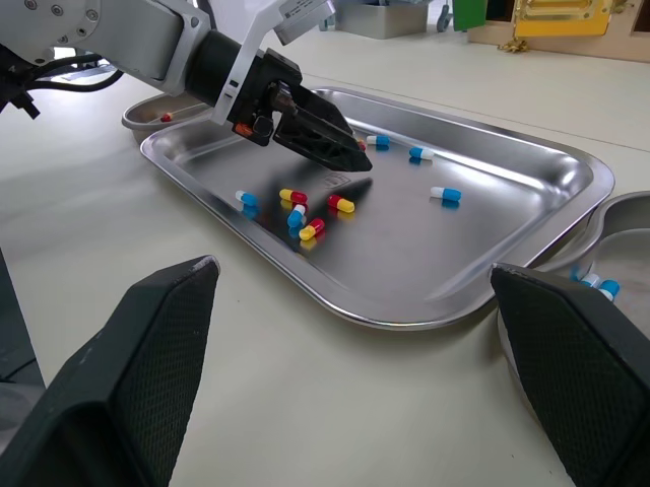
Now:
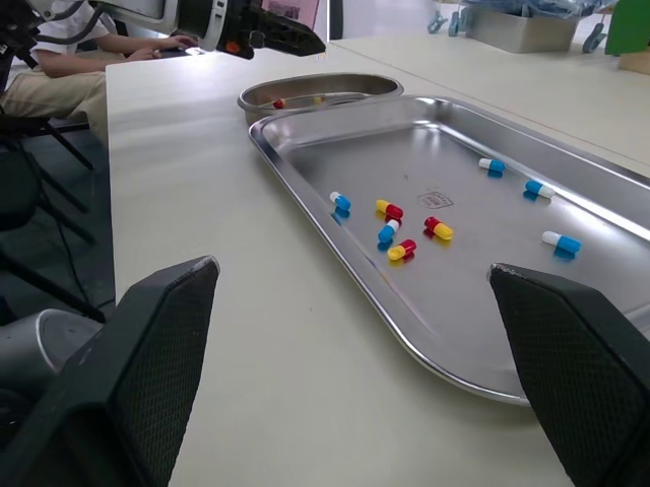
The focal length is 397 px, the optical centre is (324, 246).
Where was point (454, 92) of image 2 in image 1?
[334, 82]
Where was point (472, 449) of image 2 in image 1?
[402, 377]
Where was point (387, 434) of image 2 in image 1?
[329, 386]
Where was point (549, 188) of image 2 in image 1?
[429, 151]
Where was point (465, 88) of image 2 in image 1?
[343, 77]
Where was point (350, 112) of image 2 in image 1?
hidden
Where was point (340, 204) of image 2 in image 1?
[247, 201]
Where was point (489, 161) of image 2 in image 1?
[374, 138]
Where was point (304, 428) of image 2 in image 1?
[254, 403]
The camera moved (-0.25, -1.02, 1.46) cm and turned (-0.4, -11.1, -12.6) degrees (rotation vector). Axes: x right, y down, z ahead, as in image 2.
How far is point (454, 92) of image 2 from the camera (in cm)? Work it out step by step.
Same point in image 1: (334, 82)
Lens distortion: small
With the camera's turn undone = (334, 82) rotated by (0.4, 11.1, 12.6) degrees = (450, 88)
Parallax in x = 450 - 454 = -4 px, too small to triangulate
Depth ≈ 46.9 cm
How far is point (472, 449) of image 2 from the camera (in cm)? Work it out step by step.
Same point in image 1: (402, 377)
Lens distortion: small
With the camera's turn undone = (402, 377) rotated by (0.4, 11.1, 12.6) degrees = (452, 404)
Parallax in y = 404 - 449 = -45 px
Pixels from centre = 404 - 246 = 158 px
Depth = (focal length × move down - pixels from centre × move ahead) / parallax = (397 × (-1.02) - 158 × 1.46) / (-45) = (-404.94 - 230.68) / (-45) = -635.62 / (-45) = 14.1 cm
